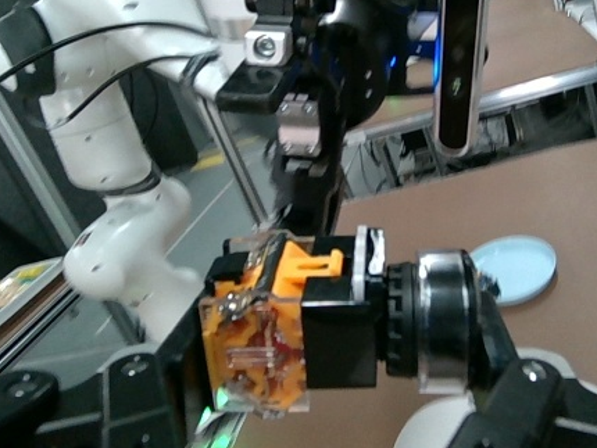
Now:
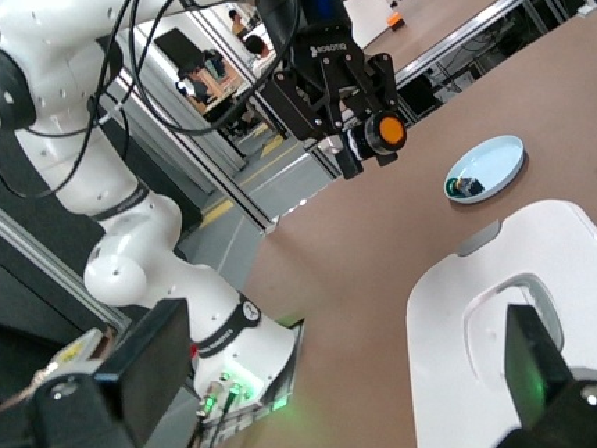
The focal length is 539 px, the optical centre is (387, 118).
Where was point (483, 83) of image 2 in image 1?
[527, 165]
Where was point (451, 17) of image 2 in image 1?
[506, 70]
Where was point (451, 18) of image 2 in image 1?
[506, 72]
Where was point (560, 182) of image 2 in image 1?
[585, 325]
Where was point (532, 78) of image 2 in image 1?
[581, 182]
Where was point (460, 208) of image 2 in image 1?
hidden
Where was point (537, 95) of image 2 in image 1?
[583, 206]
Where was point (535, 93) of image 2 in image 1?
[581, 203]
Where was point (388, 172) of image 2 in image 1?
[401, 221]
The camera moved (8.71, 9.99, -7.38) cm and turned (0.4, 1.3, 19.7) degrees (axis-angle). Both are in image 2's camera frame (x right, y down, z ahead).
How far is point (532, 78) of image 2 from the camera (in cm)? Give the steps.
In image 1: (581, 182)
Lens distortion: small
Without the rotation = (581, 182) rotated by (-0.4, -1.3, -19.7) degrees = (578, 119)
Disparity in x = 578 - 532 = 46 px
Pixels from centre = 578 - 387 = 191 px
Depth = (focal length * move right - pixels from centre * move ahead) / disparity = (539 * 8.71 - 191 * (-7.38)) / 46 = (4694.69 - (-1409.58)) / 46 = 6104.27 / 46 = 132.7 cm
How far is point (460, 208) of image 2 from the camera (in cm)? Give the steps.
In image 1: hidden, so can't triangulate
Estimated depth ≈ 104.1 cm
